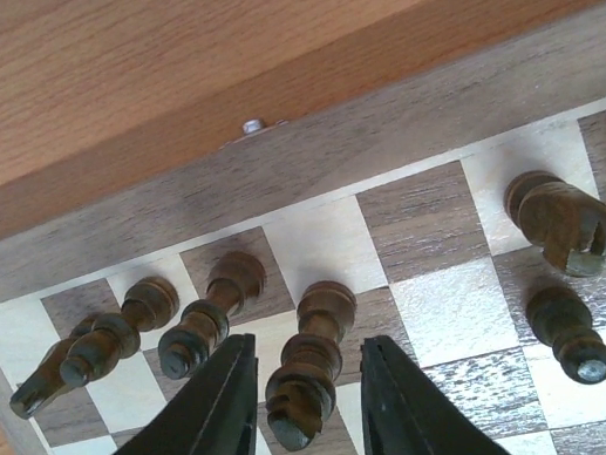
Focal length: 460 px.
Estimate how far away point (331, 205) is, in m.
0.136
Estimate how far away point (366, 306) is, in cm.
14.2
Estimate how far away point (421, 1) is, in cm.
14.0
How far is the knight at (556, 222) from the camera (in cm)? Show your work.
Actual span ≈ 1.5 cm
Endpoints: (541, 247), (579, 189)
Span in the image = √((579 − 541)² + (247 − 189)²) = 69 px
Depth = focal length × actual span / span in the image = 460 × 1.5 / 69 = 10.0 cm
